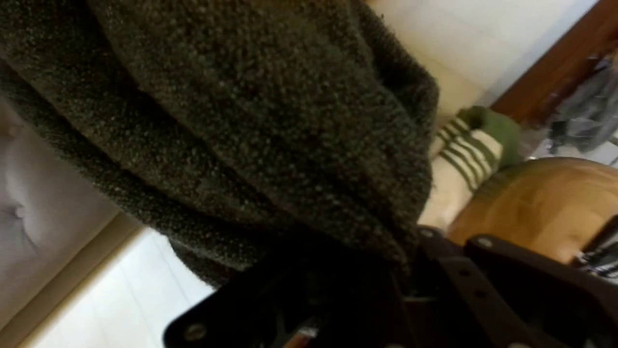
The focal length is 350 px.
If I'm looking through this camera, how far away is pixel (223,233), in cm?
11.6 centimeters
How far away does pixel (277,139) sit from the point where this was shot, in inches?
3.8 inches
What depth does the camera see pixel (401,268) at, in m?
0.107 meters
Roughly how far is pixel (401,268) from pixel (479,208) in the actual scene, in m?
0.356 meters
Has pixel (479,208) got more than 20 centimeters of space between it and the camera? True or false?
true
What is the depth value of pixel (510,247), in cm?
11.7 centimeters
